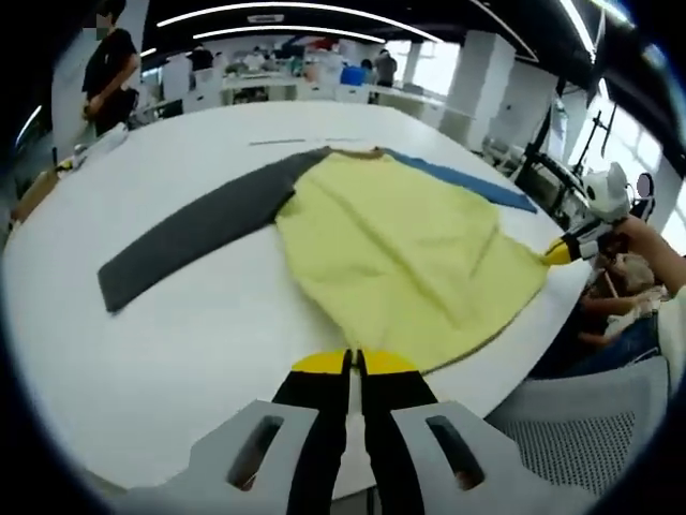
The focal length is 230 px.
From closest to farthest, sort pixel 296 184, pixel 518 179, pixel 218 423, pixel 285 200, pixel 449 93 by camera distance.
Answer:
1. pixel 218 423
2. pixel 285 200
3. pixel 296 184
4. pixel 518 179
5. pixel 449 93

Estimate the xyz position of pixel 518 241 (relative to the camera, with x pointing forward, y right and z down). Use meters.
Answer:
(0.318, 0.288, -0.021)

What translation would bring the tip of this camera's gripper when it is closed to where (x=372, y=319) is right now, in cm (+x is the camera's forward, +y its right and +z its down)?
(5.4, 1.9, 0.2)

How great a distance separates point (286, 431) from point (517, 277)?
0.327 m

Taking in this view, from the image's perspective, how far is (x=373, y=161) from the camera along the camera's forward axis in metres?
0.425

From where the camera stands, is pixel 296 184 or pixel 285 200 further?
pixel 296 184

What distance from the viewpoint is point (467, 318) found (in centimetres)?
20.2

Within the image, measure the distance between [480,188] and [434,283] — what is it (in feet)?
1.197

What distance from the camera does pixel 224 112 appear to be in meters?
0.674

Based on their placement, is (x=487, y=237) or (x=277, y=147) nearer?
(x=487, y=237)

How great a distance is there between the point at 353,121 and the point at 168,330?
2.415 ft

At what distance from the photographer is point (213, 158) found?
14.67 inches

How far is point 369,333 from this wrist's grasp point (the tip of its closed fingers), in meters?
0.045

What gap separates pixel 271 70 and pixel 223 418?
5.728 m

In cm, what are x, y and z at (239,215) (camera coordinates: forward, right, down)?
(26.1, -14.4, -4.9)

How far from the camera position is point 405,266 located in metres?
0.232

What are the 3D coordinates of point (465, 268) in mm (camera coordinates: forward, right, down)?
(245, 134, 17)

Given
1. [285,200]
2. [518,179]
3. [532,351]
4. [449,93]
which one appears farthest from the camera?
[449,93]

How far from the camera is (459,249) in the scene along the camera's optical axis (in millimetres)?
270

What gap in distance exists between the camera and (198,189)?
0.961 ft

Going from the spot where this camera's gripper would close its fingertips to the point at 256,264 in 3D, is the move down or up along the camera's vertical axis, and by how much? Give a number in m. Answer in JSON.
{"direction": "up", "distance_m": 0.040}

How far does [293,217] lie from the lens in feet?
0.893

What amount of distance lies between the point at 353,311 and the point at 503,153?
349.2 centimetres

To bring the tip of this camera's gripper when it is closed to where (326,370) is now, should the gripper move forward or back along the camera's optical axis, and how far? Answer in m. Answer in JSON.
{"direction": "back", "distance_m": 0.037}

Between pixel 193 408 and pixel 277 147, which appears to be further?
pixel 277 147

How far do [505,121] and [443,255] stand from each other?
4745 millimetres

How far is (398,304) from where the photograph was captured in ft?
0.648
